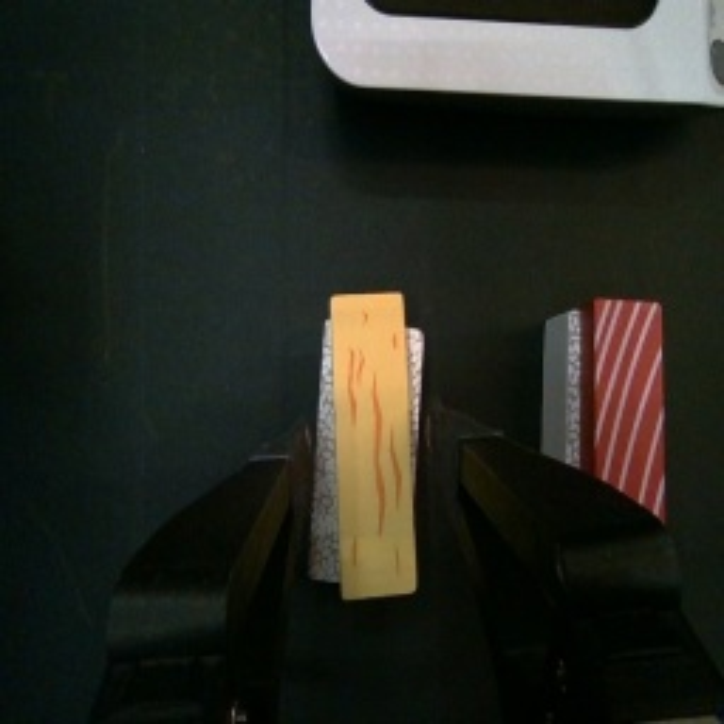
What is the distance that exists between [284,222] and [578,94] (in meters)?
0.111

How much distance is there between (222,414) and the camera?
0.169m

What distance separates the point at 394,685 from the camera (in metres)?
0.168

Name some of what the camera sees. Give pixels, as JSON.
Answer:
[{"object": "egg sushi", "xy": [377, 445]}]

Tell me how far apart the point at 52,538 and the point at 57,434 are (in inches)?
1.16

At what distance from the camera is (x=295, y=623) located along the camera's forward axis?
16.6 cm

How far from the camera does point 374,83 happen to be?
150 millimetres

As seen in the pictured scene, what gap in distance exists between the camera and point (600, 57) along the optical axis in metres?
0.154

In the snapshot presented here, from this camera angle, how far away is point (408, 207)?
0.574 feet

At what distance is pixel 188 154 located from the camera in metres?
0.172

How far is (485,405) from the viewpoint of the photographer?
17.3 cm

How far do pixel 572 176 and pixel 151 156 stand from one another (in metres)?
0.167

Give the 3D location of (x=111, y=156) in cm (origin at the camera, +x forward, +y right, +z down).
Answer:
(17.0, -9.7, -6.1)

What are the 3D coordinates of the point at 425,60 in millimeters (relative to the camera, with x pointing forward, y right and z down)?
(151, 21, -78)

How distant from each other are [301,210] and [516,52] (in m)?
0.088
